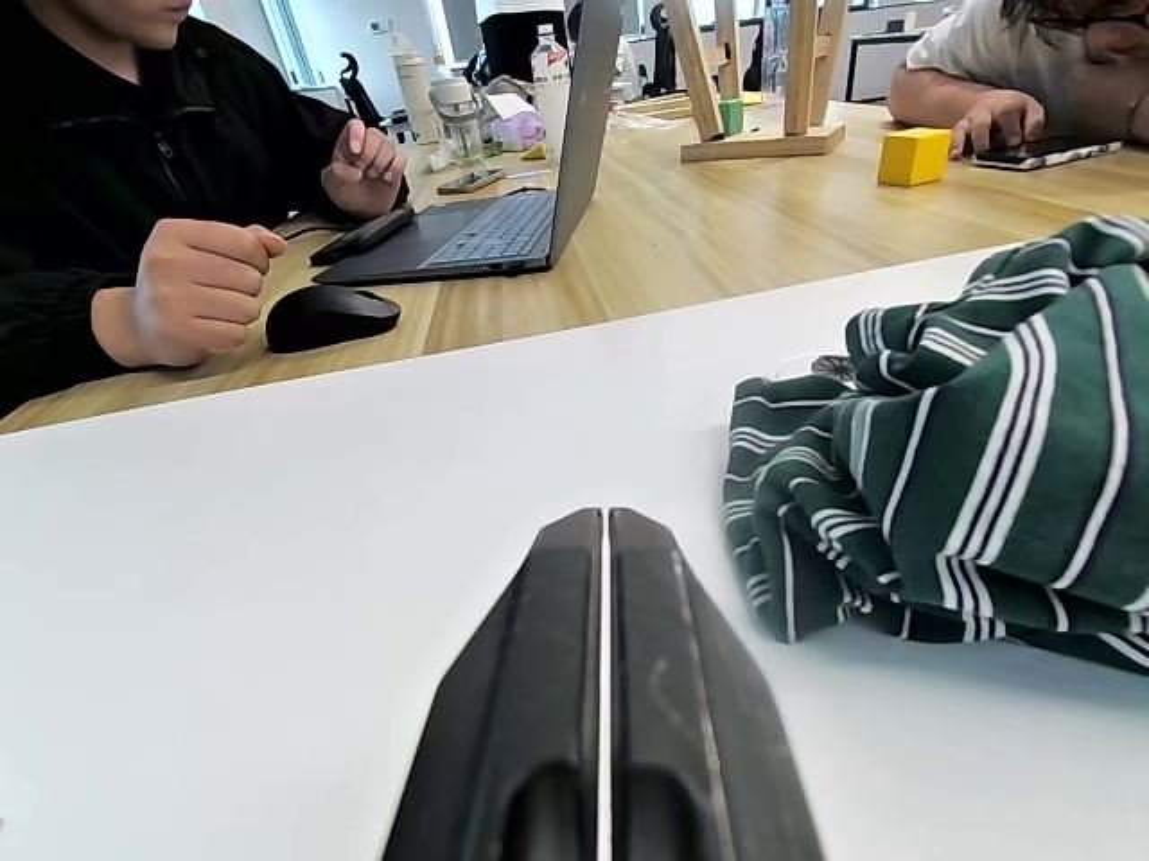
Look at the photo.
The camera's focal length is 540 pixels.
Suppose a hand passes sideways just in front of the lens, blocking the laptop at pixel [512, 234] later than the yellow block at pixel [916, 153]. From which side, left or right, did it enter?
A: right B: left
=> A
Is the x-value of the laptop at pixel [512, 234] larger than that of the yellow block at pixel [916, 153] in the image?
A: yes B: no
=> B
